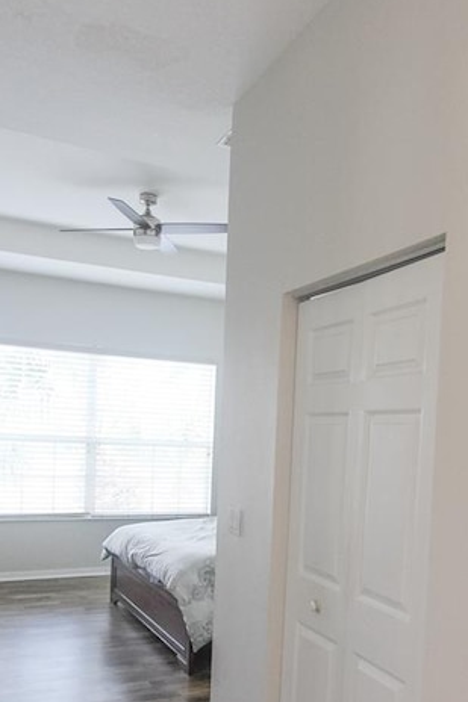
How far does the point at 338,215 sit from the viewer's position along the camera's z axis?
87.9 inches

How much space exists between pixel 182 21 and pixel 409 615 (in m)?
2.17

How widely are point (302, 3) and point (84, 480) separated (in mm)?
5170

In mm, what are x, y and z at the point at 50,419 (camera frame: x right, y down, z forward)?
(-1819, 732, 6544)

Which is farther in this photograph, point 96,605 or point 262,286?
point 96,605

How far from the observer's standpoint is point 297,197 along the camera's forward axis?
251cm

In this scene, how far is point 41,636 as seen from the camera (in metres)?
4.48

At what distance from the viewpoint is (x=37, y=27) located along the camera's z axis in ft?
8.81

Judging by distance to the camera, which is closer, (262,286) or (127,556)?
(262,286)

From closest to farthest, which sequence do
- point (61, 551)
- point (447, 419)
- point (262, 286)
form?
1. point (447, 419)
2. point (262, 286)
3. point (61, 551)

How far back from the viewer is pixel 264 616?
245 cm

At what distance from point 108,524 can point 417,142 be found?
5.60m

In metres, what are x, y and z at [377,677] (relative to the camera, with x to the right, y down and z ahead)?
(0.45, 1.02, 1.86)

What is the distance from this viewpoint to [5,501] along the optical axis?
6292 mm

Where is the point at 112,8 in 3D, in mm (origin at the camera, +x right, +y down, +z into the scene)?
(-407, -1137, 2523)

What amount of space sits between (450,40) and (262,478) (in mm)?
1572

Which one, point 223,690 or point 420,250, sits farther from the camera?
point 223,690

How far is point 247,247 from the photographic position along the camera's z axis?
9.46 ft

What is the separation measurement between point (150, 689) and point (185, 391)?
12.8ft

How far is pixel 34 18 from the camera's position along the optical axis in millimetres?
2629

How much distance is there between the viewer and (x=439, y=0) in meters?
1.90

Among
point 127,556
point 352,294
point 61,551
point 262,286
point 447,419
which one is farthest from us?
point 61,551

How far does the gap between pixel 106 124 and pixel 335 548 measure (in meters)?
2.39
